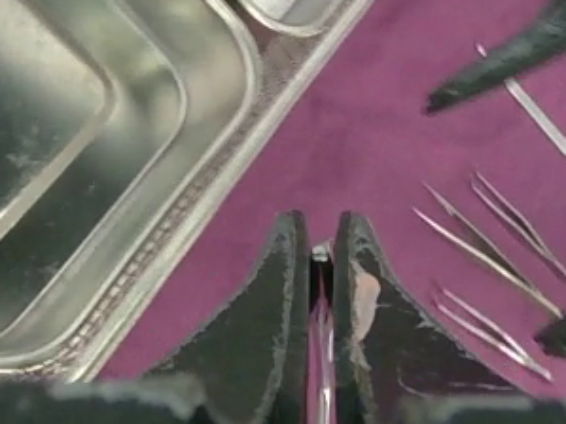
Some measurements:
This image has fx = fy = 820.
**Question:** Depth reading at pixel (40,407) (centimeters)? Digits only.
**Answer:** 3.5

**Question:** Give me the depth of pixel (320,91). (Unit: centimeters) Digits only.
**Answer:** 40.0

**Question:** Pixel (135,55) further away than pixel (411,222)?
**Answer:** No.

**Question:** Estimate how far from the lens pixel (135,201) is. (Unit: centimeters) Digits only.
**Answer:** 31.7

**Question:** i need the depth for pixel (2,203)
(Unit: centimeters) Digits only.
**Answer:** 29.2

